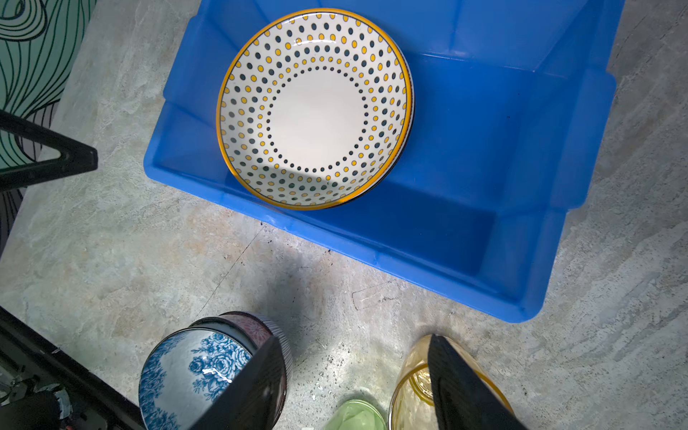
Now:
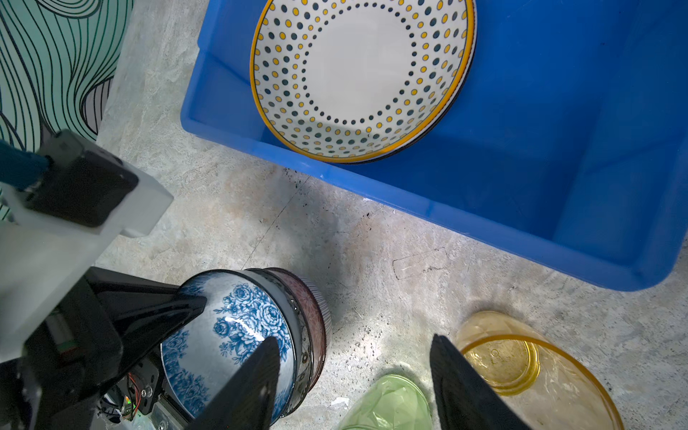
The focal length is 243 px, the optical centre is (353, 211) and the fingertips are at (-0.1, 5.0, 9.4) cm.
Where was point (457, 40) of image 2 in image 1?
[399, 109]
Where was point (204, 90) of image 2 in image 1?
[169, 138]
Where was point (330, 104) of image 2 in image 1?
[294, 154]
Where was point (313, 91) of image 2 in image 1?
[277, 140]
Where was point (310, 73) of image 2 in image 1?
[274, 124]
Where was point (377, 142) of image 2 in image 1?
[335, 190]
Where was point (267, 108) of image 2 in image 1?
[233, 156]
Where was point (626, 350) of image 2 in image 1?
[535, 360]
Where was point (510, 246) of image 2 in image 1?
[440, 289]
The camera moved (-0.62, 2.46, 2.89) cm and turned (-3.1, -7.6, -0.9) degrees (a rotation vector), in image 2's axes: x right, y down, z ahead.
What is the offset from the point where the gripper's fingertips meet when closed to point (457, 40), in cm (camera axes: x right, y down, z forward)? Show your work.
Match in image 1: (399, 109)
Lens distortion: small
Corrected for the turn = (399, 109) rotated by (3.1, 7.6, 0.9) degrees = (437, 90)
Shift in y = 90 - 40 = 50 px
Pixels from centre = 90 - 211 = -121 px
Depth = (focal length · move down - pixels from centre · move ahead) / shift = (243 · 2.46 - (-121) · 2.89) / 50 = (597.78 - (-349.69)) / 50 = 947.47 / 50 = 18.9 cm
Right of the camera ≈ 8.1 cm
Down from the camera ≈ -12.4 cm
From the fingertips = (right, down, depth) - fingertips = (8.1, -12.4, 18.9) - (-0.1, 5.0, 9.4) = (8.2, -17.4, 9.5) cm
Between the fingers? no
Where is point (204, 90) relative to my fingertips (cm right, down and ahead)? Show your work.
Match in image 1: (169, 138)
Lens distortion: small, but non-square pixels can throw off triangulation
Depth by eye ≈ 24.2 cm
Right of the camera ≈ -14.9 cm
Down from the camera ≈ -11.3 cm
From the fingertips = (right, down, depth) - fingertips = (-14.9, -11.3, 24.2) - (-0.1, 5.0, 9.4) = (-14.8, -16.3, 14.8) cm
Between the fingers? no
